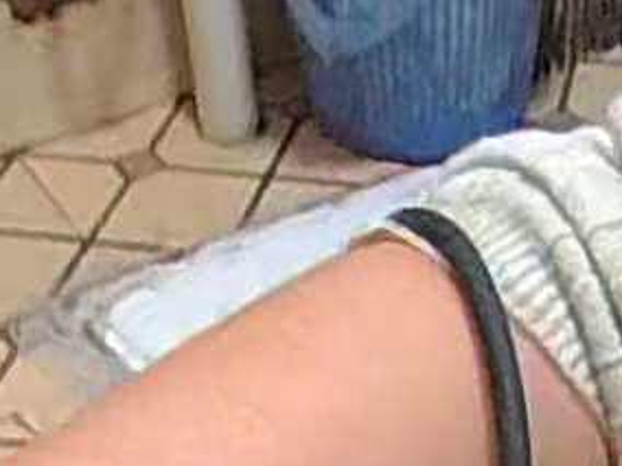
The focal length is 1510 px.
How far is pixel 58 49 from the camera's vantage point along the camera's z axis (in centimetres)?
116.5

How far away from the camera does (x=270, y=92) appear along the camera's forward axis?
119.5cm

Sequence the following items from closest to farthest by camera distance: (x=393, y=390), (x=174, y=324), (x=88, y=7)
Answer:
(x=393, y=390)
(x=174, y=324)
(x=88, y=7)

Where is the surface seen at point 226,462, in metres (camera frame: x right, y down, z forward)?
(-0.012, 0.033, 0.221)

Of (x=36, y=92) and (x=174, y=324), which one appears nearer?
(x=174, y=324)

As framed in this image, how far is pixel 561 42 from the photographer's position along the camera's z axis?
1.202m

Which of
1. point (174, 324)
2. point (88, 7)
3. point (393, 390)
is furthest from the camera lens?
point (88, 7)

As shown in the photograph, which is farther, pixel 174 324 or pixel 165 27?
pixel 165 27

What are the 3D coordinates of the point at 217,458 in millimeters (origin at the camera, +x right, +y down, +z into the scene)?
(-13, 33, 222)

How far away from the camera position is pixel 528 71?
1.216 metres

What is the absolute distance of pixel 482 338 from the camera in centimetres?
23.6

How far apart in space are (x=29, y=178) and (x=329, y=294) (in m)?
0.941

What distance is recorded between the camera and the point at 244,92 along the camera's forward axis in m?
1.193

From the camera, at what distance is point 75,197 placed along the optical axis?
3.731 feet

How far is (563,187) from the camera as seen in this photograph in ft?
0.807

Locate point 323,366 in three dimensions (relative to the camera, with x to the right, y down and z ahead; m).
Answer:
(0.002, 0.020, 0.231)

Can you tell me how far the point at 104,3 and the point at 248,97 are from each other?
137mm

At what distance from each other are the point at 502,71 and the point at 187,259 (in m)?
0.314

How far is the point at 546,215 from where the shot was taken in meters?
0.245

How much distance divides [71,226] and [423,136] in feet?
0.934

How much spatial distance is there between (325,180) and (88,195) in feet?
0.582

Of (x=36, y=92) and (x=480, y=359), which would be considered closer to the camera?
(x=480, y=359)

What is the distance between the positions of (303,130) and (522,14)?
0.195 metres
